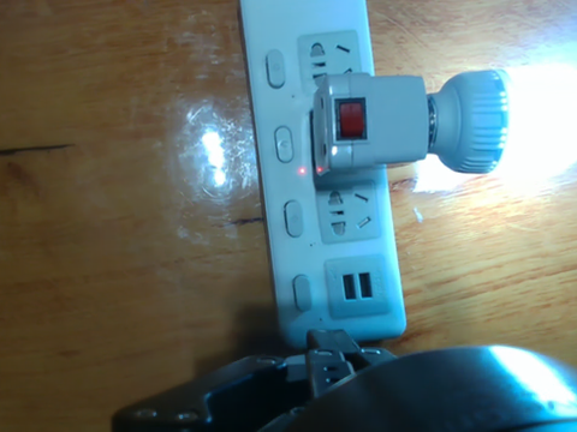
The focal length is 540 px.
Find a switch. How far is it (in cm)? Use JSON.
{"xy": [351, 107], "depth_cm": 24.2}
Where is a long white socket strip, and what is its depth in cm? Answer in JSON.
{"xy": [335, 276], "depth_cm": 30.4}
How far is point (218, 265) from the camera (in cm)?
33.5
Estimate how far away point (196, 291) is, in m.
0.335
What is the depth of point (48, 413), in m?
0.335
